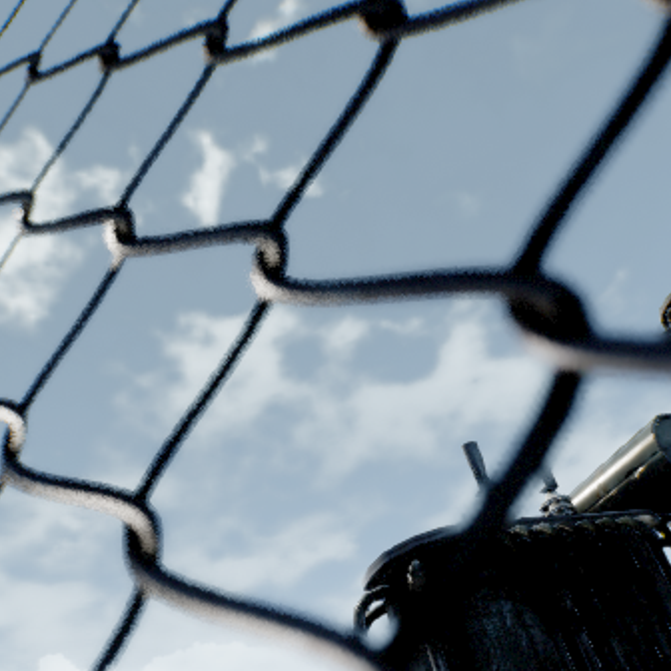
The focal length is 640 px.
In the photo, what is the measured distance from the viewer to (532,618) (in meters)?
4.46

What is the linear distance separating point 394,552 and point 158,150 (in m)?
4.88

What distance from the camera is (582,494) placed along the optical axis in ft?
21.7

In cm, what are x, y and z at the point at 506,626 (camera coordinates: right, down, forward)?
(125, 214, 435)

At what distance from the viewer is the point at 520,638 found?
170 inches

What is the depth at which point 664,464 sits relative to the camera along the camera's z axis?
5.71 metres

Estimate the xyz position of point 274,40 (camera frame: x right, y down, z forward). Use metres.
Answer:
(-0.02, -0.09, 0.23)

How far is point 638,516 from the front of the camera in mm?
5322

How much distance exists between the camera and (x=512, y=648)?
424 cm

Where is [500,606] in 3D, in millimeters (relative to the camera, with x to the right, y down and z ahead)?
(1228, 2032, 4455)

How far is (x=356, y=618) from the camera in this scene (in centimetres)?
463

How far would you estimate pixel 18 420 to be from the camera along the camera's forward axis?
0.21m

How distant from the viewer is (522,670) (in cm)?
414
